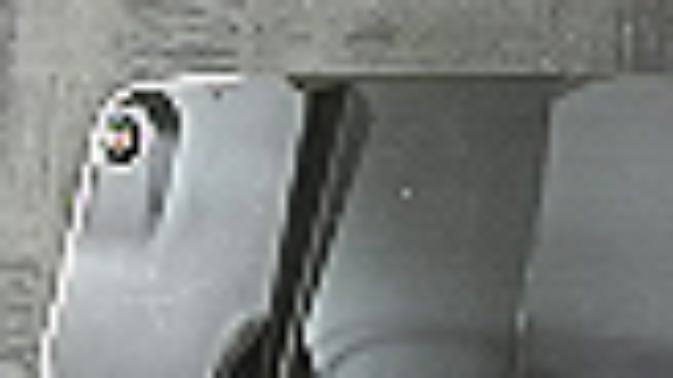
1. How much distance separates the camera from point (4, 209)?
114.8 cm
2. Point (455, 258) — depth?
50.1 cm
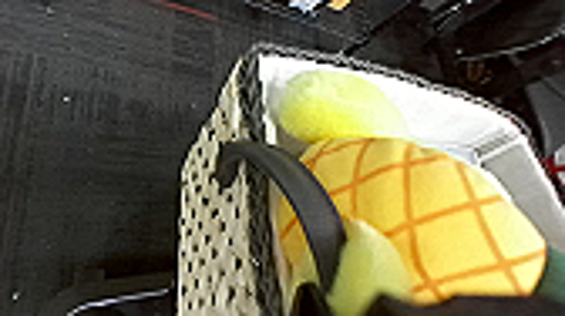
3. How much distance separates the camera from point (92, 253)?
66.5 cm
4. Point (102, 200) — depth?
69.6 cm
